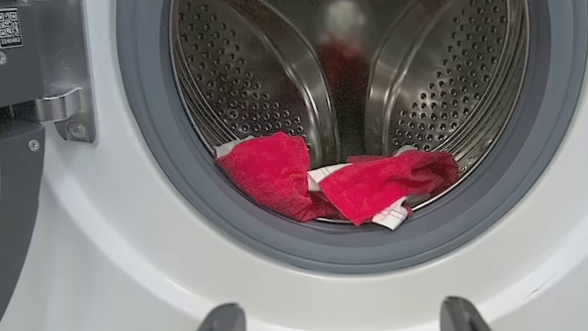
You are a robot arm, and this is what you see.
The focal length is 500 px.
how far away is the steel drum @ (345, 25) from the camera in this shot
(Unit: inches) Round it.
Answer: about 25 in
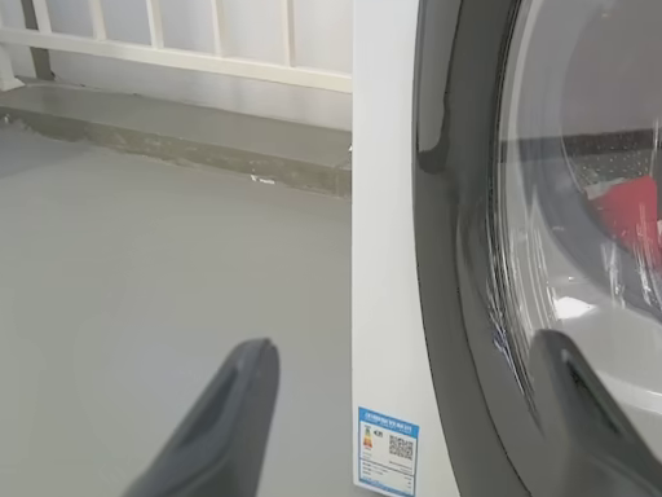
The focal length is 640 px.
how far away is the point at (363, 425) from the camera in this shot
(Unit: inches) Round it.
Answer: about 25 in
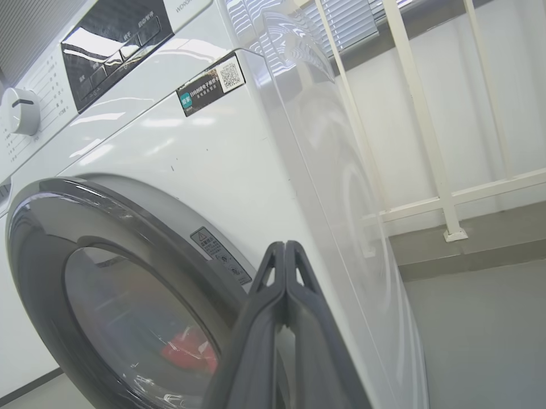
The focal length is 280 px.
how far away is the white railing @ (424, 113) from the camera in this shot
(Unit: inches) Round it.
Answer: about 33 in
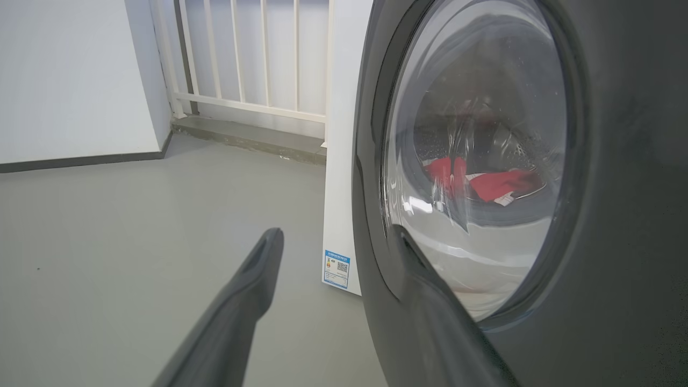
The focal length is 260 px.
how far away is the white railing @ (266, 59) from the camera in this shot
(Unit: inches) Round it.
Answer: about 47 in
